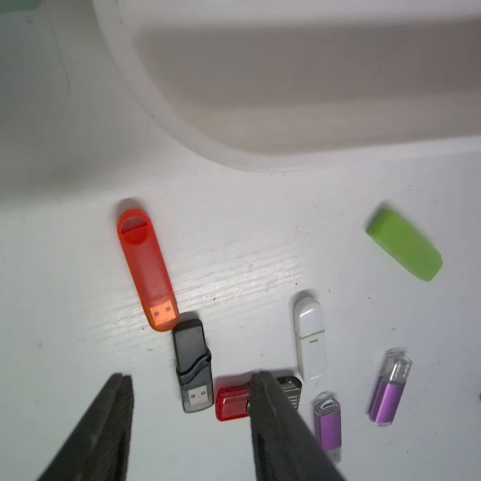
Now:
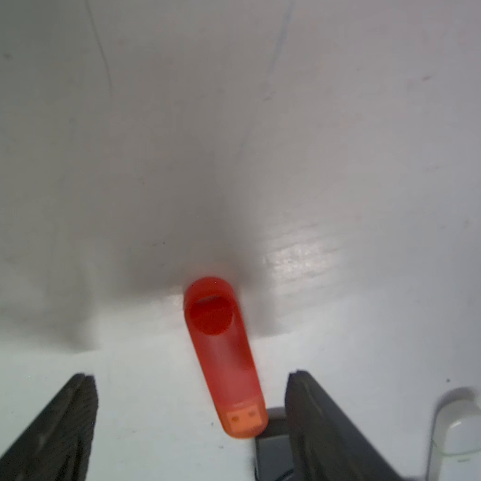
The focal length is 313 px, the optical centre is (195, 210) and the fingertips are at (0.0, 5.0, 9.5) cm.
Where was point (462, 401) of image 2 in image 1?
[306, 298]
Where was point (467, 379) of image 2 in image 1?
[307, 283]
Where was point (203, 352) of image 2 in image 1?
[132, 258]
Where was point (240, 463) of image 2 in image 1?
[165, 362]
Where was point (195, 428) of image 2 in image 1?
[130, 331]
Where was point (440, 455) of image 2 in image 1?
[299, 340]
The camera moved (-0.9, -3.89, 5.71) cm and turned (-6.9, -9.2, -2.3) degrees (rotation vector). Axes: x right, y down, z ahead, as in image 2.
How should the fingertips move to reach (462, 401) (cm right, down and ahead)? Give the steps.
In image 1: (306, 298)
Lens distortion: small
Corrected for the turn = (306, 298) rotated by (6.9, 9.2, 2.3) degrees = (359, 269)
Disparity in y = 269 - 401 = -132 px
Pixels from centre = 269 - 210 = 59 px
Depth = (focal length × move down - pixels from centre × move ahead) / disparity = (313 × (-3.89) - 59 × 5.71) / (-132) = (-1217.57 - 336.89) / (-132) = -1554.46 / (-132) = 11.8 cm
Right of the camera ≈ 10.1 cm
Down from the camera ≈ 6.8 cm
From the fingertips = (right, down, depth) - fingertips = (10.1, 6.8, 11.8) - (0.0, 5.0, 9.5) = (10.1, 1.8, 2.3) cm
Between the fingers? no
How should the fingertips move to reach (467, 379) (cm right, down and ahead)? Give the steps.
In image 1: (307, 283)
Lens distortion: small
Corrected for the turn = (307, 283) rotated by (6.9, 9.2, 2.3) degrees = (362, 254)
Disparity in y = 254 - 379 = -125 px
Pixels from centre = 254 - 210 = 44 px
Depth = (focal length × move down - pixels from centre × move ahead) / disparity = (313 × (-3.89) - 44 × 5.71) / (-125) = (-1217.57 - 251.24) / (-125) = -1468.81 / (-125) = 11.8 cm
Right of the camera ≈ 10.3 cm
Down from the camera ≈ 6.0 cm
From the fingertips = (right, down, depth) - fingertips = (10.3, 6.0, 11.8) - (0.0, 5.0, 9.5) = (10.3, 1.0, 2.3) cm
Between the fingers? no
